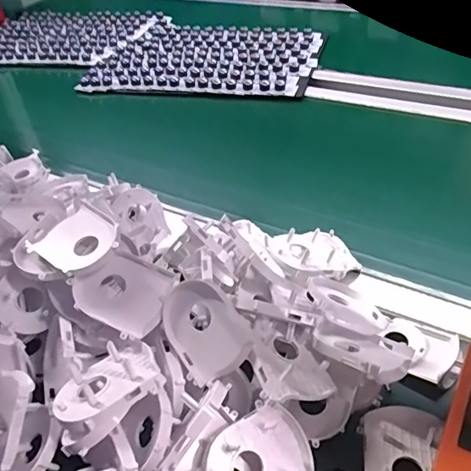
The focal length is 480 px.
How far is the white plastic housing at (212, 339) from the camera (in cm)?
41.0
